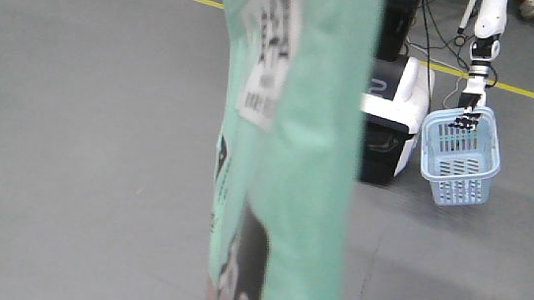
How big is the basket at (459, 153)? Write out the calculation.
Physical size ≈ 31.6 cm
Edges: (456, 108), (463, 203)
Size in pixels = √((463 − 456)² + (203 − 108)²) = 95 px
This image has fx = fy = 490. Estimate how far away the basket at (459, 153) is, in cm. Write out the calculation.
Distance = focal length × physical size / size in pixels = 490 × 31.6 / 95 = 163.0 cm
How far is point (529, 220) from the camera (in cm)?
177.1
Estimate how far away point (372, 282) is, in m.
1.51
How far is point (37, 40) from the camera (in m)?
2.41
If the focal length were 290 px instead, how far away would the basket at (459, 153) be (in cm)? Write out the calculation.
Distance = focal length × physical size / size in pixels = 290 × 31.6 / 95 = 96.5 cm
